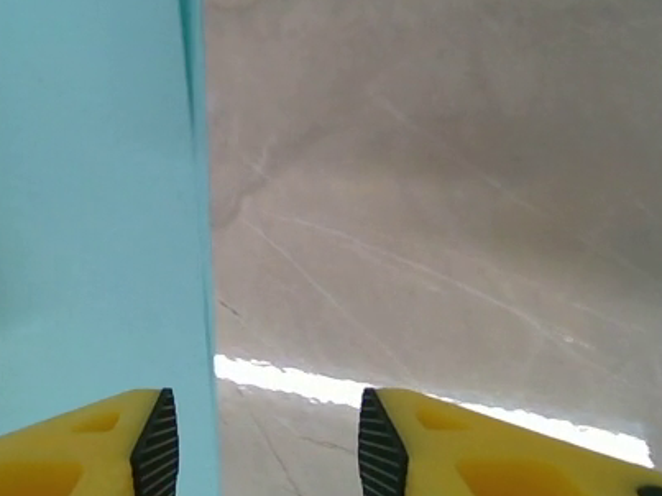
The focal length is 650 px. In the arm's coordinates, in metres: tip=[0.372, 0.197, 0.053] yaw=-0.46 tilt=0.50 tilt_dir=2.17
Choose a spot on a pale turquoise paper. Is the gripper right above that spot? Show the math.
Pale turquoise paper: pixel (28, 84)
Where the gripper would land: (353, 311)
Gap right in the picture ≈ -0.075 m
Gap up in the picture ≈ 0.044 m
Picture right, in the arm's axes = (cos(yaw), sin(yaw)) = (cos(-0.46), sin(-0.46)) = (0.896, -0.444)
Picture up, in the arm's axes = (-sin(yaw), cos(yaw)) = (0.444, 0.896)
Move = gap right × picture right + gap up × picture up = -0.075 × (0.896, -0.444) + 0.044 × (0.444, 0.896) = (-0.048, 0.073) m
New position = tip + move = (0.372, 0.197) + (-0.048, 0.073) = (0.324, 0.270) m
Distance to move = √((-0.048)² + 0.073²) = 0.087 m
Lined up (within 0.02 m)? 0.087 ≥ 0.02, so no
